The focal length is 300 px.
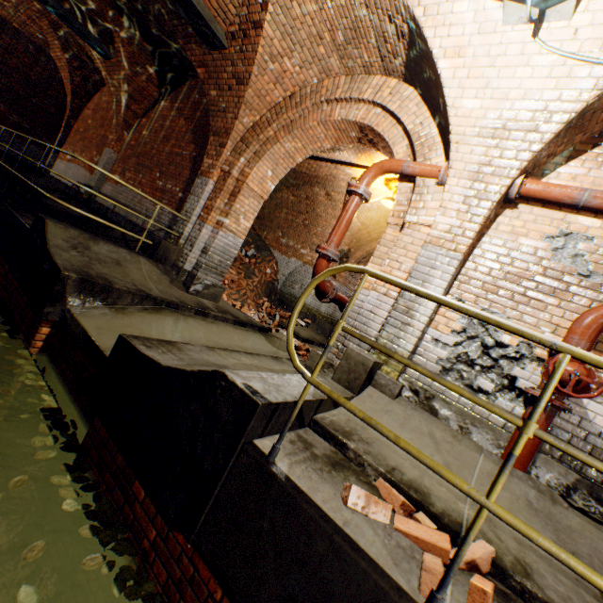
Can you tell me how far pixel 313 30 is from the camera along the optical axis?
4.66 m

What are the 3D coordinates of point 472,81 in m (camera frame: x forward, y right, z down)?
(3.37, 1.91, -2.46)

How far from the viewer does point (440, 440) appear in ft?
9.84

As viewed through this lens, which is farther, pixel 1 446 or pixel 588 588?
pixel 1 446

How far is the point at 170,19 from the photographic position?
19.2ft

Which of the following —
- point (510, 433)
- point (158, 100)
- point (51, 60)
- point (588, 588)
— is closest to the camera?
point (588, 588)

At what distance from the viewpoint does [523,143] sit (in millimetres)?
3229

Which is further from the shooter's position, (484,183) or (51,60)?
(51,60)

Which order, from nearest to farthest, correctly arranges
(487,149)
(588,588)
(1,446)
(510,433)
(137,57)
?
(588,588), (510,433), (487,149), (1,446), (137,57)

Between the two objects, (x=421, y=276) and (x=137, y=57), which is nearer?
(x=421, y=276)

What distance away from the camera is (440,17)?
328cm

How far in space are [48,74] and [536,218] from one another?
50.6 ft

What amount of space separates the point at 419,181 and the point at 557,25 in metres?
1.76

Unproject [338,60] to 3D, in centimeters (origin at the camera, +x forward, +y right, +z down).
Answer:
(505, 62, -403)

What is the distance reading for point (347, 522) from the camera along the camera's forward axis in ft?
5.38

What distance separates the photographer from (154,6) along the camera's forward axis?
5.84 metres

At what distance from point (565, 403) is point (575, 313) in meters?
0.90

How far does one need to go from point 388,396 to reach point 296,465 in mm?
1837

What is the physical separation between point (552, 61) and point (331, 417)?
3999 millimetres

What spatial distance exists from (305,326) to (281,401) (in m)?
8.39

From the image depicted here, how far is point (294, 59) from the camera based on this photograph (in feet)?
17.0

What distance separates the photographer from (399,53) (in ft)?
13.9

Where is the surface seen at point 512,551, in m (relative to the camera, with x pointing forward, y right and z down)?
(1.98, 1.38, 1.64)
